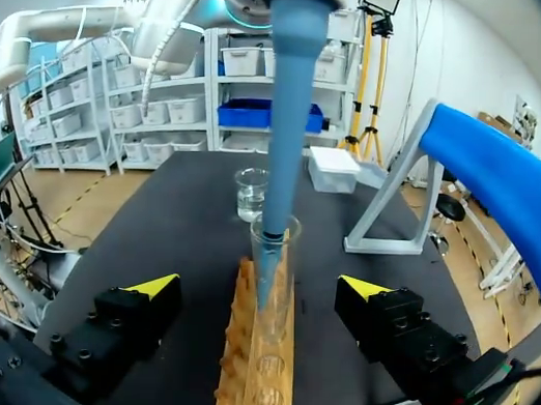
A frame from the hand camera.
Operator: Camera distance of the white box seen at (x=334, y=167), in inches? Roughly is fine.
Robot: 19 inches
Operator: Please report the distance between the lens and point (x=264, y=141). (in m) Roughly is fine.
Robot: 2.05 metres
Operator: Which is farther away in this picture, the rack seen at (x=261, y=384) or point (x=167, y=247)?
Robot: point (x=167, y=247)
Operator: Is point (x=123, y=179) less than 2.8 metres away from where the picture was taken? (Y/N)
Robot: Y
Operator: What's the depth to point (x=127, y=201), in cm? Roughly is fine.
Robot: 44 centimetres
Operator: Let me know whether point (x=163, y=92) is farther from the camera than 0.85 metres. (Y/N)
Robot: Y
